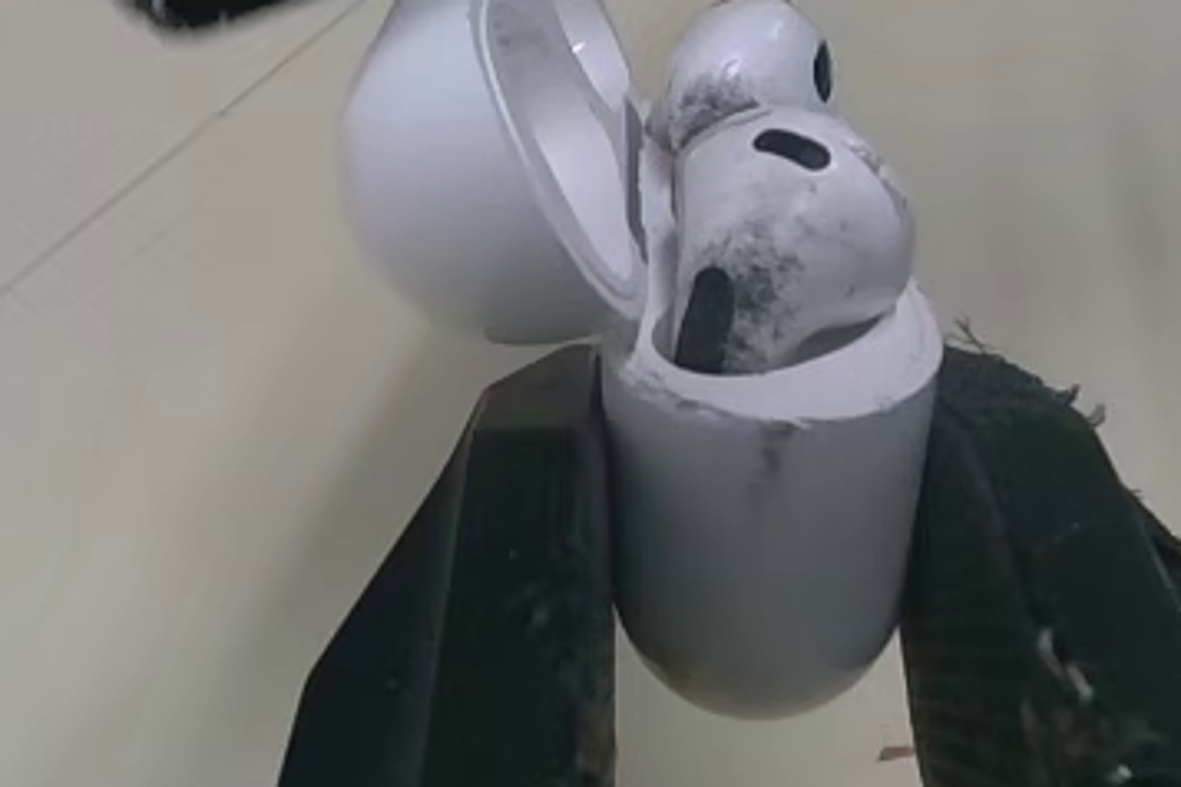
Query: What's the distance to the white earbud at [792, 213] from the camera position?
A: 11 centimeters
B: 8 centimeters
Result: B
